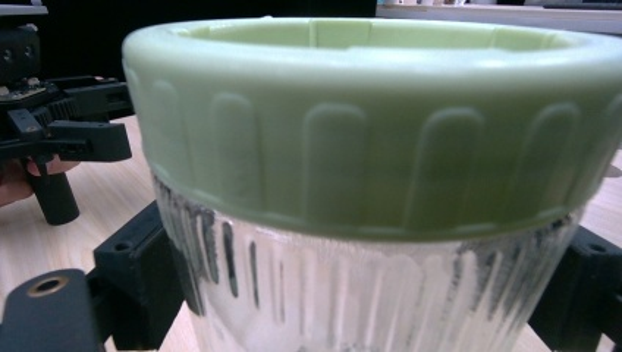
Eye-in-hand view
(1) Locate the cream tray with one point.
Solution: The camera can't see the cream tray from here.
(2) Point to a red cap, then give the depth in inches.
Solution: No red cap in view, so I can't say.
